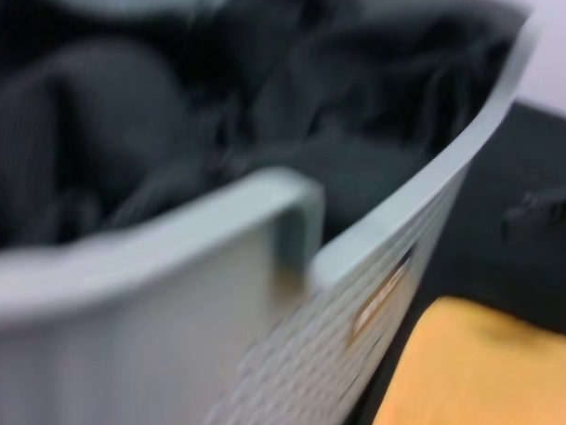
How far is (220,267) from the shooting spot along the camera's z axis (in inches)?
4.90

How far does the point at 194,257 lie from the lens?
0.372 ft

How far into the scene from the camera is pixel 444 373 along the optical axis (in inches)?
14.79

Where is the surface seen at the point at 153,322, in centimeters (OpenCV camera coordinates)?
(-2.6, 2.2, 11.3)

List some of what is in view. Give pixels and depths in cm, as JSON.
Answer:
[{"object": "box", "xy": [287, 341], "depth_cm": 18.2}]

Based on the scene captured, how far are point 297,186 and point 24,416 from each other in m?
0.073

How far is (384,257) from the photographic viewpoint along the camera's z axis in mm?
228

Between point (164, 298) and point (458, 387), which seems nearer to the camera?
point (164, 298)

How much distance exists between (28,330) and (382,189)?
16.4 centimetres

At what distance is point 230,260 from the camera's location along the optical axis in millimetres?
126

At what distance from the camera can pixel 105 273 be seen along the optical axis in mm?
98

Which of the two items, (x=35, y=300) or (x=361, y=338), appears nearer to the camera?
(x=35, y=300)

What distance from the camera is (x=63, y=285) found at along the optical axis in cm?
9.3

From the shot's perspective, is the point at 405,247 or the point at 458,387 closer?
the point at 405,247

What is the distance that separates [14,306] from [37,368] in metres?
0.014

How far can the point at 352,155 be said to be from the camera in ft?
0.831

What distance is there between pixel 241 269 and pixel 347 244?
0.199 ft

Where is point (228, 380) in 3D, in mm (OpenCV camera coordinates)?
(-15, 47, 157)
